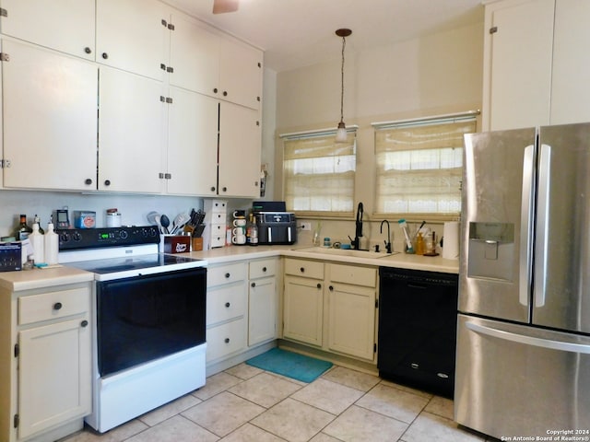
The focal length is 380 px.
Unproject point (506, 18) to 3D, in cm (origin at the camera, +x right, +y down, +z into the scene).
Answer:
(141, -135, 252)

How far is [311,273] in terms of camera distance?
3.15 meters

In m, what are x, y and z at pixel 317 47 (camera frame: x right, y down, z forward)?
(0.21, -1.60, 3.47)

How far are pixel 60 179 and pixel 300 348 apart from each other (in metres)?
2.27

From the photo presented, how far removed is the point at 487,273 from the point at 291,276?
64.0 inches

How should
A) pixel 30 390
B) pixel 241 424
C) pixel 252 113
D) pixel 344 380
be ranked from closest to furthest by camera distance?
pixel 30 390, pixel 241 424, pixel 344 380, pixel 252 113

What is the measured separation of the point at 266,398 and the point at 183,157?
186 cm

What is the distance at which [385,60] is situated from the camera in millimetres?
3410

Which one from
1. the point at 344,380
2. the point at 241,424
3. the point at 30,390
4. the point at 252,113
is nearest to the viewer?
the point at 30,390

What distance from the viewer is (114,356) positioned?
2.09 metres

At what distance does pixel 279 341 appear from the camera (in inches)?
136

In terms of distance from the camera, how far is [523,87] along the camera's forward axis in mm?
2457

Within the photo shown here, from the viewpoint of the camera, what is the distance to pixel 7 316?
71.4 inches

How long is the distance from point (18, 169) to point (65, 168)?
24cm

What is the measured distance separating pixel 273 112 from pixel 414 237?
204cm

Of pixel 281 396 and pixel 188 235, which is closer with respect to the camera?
pixel 281 396

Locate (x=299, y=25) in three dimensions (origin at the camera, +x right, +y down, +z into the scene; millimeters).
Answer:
(33, -1578, 3045)

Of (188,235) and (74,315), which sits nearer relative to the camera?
(74,315)

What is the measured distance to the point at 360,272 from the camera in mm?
2873

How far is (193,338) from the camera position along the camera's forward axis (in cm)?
254

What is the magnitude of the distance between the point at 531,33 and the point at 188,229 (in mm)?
2821

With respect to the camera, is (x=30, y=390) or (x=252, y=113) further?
(x=252, y=113)

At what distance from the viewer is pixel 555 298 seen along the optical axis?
190 centimetres
